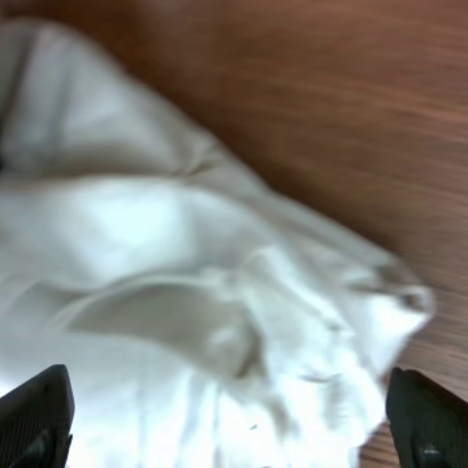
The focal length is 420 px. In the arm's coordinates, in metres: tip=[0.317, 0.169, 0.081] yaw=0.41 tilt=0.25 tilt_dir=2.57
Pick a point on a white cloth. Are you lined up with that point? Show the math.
White cloth: pixel (126, 265)
Going straight down, the gripper lands at: (264, 290)
Gap right in the image ≈ -0.052 m
Gap up in the image ≈ 0.007 m
Image right, in the arm's axes = (cos(yaw), sin(yaw)) = (cos(0.41), sin(0.41)) = (0.917, 0.399)
Image up, in the arm's axes = (-sin(yaw), cos(yaw)) = (-0.399, 0.917)
Move = gap right · image right + gap up · image up = -0.052 · (0.917, 0.399) + 0.007 · (-0.399, 0.917) = (-0.050, -0.014) m
Goal = tip + move = (0.317, 0.169) + (-0.050, -0.014) = (0.267, 0.155) m
Distance to move = √((-0.050)² + (-0.014)²) = 0.052 m
Lined up (within 0.02 m)? 0.052 ≥ 0.02, so no
